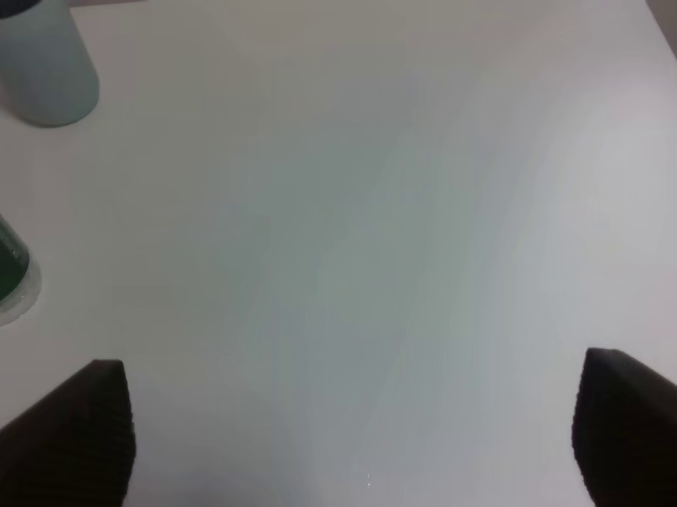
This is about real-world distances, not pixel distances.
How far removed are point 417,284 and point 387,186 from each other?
0.086 metres

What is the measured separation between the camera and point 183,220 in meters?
0.454

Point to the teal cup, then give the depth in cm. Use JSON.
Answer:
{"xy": [42, 62], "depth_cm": 44.8}

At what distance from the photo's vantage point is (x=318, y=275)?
0.429 meters

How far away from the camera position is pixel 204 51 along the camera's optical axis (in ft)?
1.845

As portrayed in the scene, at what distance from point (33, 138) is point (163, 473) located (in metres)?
0.291

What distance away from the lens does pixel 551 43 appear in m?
0.571

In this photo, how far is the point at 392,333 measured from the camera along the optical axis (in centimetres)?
40.6

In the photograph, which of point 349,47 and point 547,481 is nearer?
point 547,481

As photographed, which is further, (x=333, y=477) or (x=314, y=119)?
(x=314, y=119)

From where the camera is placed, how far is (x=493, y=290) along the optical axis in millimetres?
423

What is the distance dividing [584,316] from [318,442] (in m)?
0.186

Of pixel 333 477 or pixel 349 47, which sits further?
pixel 349 47

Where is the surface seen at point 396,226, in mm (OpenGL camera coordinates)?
(39, 19, -453)

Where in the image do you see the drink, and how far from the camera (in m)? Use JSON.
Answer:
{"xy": [13, 276], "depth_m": 0.398}

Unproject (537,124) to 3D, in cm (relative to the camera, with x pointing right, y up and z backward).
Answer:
(15.6, 10.3, -51.2)

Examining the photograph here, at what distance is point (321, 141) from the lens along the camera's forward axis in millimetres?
500

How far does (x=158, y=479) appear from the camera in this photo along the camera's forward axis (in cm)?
35.4

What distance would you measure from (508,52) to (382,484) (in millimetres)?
387
